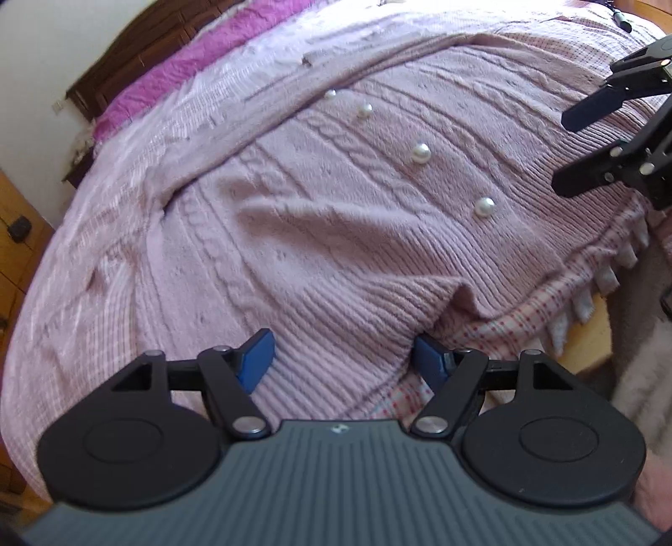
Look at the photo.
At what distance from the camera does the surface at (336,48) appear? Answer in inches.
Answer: 16.8 in from the camera.
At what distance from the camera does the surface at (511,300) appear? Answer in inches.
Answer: 5.4 in from the camera.
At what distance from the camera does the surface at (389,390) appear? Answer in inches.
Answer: 5.0 in from the camera.
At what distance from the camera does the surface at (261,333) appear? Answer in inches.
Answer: 5.3 in from the camera.
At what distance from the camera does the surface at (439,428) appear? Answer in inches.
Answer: 2.3 in from the camera.
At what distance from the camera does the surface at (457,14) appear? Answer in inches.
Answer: 16.0 in from the camera.
